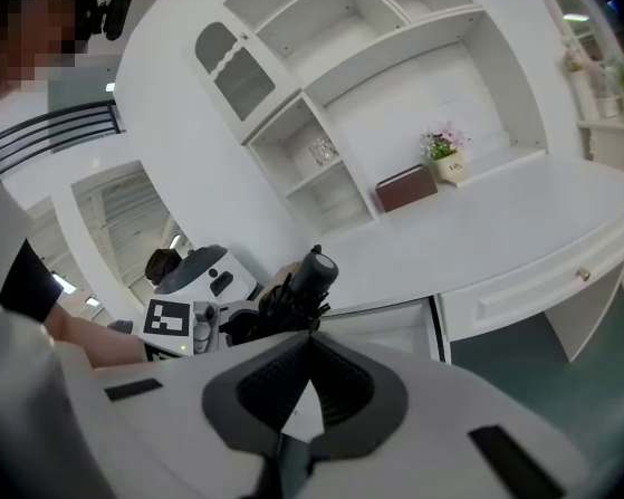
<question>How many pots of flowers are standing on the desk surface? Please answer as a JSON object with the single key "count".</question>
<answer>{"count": 1}</answer>
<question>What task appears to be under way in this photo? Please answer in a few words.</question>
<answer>Placing a dark object in a desk drawer</answer>
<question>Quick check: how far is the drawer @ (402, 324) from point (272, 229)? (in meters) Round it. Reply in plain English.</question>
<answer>Taking depth into account, the drawer @ (402, 324) and point (272, 229) are 0.86 metres apart.</answer>
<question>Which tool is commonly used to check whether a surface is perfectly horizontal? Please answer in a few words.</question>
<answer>A spirit level</answer>
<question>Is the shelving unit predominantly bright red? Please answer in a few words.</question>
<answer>No, it is not.</answer>
